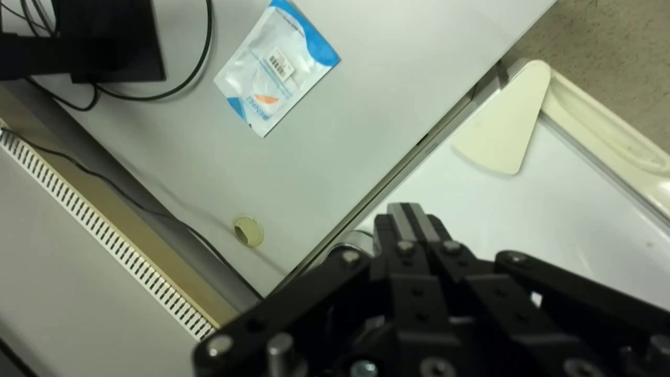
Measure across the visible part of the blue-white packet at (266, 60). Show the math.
Real span ≈ 13.2 cm
Edges: (245, 39), (302, 96)
Span in pixels = √((302 − 245)² + (96 − 39)²) = 81 px
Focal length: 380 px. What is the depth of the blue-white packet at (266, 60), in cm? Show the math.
Depth = focal length × real span ÷ span in pixels = 380 × 13.2 ÷ 81 = 61.9 cm
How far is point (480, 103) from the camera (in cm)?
42.1
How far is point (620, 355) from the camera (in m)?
0.098
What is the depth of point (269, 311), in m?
0.096
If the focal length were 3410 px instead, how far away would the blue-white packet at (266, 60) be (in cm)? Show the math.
Depth = focal length × real span ÷ span in pixels = 3410 × 13.2 ÷ 81 = 555.7 cm
